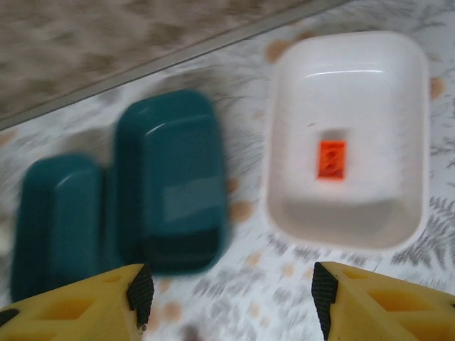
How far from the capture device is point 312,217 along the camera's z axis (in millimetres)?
351

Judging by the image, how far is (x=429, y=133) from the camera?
27.1cm

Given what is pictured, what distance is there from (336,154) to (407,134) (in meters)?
0.080

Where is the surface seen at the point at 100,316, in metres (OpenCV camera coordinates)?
(-0.028, 0.032, 0.059)

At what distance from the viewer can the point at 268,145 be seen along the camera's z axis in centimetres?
32.1

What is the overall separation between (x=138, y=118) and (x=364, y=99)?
32.0 cm

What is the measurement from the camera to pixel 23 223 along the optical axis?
43.2 centimetres

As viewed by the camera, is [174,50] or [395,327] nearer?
[395,327]

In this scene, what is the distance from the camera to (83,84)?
552 millimetres

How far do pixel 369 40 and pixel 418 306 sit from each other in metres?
0.329

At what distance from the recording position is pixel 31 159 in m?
0.547

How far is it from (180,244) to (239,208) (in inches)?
4.04

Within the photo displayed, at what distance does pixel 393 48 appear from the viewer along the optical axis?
30.8cm

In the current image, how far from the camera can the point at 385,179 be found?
332 millimetres

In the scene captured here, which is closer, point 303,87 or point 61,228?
point 303,87

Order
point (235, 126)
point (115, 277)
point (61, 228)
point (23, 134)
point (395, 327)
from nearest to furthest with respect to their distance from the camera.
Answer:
1. point (395, 327)
2. point (115, 277)
3. point (235, 126)
4. point (61, 228)
5. point (23, 134)

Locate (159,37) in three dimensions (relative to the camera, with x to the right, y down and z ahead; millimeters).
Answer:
(-118, -223, 464)

